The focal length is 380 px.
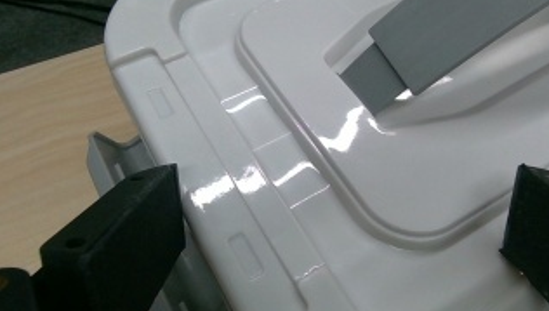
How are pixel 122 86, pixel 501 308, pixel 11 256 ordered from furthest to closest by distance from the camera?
pixel 11 256
pixel 122 86
pixel 501 308

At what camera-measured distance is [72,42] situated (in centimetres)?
128.0

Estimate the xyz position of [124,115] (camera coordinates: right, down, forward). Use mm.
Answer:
(-109, -29, 286)

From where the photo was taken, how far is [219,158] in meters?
0.11

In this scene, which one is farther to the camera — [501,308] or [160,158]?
[160,158]

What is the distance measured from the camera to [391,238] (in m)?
0.10

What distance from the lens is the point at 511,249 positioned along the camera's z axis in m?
0.09

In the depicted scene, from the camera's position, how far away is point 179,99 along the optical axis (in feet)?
0.41

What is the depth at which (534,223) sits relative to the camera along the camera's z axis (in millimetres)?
81

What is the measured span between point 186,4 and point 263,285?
132 millimetres

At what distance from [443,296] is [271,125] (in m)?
0.08

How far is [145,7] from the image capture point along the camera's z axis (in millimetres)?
159

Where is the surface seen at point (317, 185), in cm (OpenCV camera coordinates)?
(1.3, 0.9, 11.6)

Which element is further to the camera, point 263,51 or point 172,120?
point 263,51

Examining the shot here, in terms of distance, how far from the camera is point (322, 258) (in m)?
0.09

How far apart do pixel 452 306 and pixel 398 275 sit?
1.5 cm

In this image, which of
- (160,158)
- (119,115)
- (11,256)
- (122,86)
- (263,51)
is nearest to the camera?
(160,158)

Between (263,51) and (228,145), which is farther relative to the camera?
(263,51)

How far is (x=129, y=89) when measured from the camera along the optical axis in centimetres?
12.6

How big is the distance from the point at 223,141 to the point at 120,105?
0.677ft

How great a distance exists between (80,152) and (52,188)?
3.0 cm

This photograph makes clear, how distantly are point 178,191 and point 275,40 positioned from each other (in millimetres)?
88

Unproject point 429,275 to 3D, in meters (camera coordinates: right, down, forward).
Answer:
(0.041, 0.031, 0.094)
